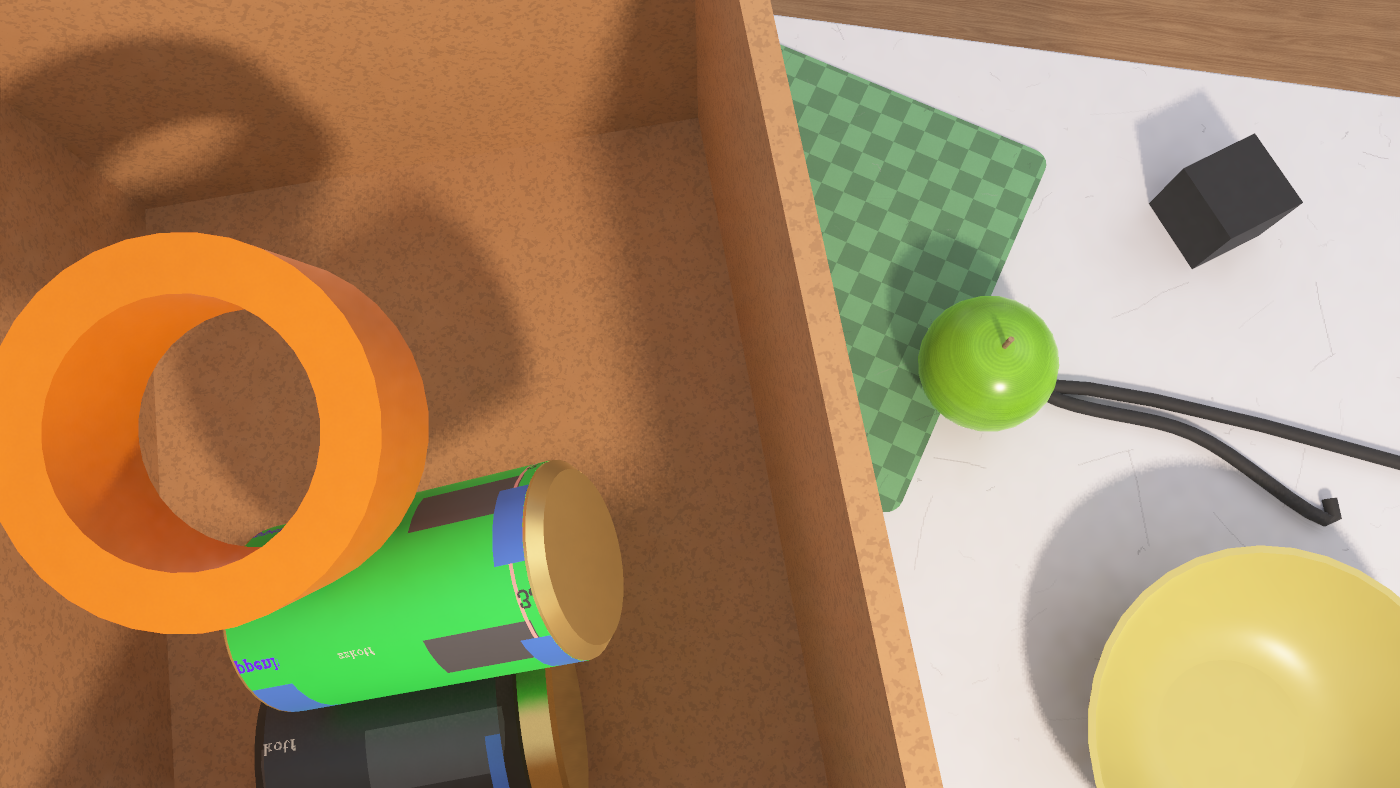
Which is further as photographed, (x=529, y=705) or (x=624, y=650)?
(x=624, y=650)

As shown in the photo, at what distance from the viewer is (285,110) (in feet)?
1.49

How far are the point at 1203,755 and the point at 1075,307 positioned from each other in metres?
0.21

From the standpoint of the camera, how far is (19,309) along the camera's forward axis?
40.0 cm

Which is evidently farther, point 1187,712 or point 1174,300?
point 1174,300

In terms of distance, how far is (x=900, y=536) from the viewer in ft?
1.57

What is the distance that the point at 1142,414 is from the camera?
48.6 centimetres

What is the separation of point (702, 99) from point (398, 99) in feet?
0.45

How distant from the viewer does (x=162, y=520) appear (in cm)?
31.8

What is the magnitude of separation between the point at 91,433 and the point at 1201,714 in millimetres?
449

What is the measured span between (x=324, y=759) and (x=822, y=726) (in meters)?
0.20

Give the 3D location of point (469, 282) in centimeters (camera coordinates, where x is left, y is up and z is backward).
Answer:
(11.3, 5.5, -50.6)

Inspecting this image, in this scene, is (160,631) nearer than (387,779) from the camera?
Yes

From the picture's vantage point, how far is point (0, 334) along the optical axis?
15.20 inches

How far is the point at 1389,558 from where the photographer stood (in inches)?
18.70

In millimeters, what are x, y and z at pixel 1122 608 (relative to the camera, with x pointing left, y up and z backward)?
(-193, -98, -471)

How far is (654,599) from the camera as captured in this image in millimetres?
469
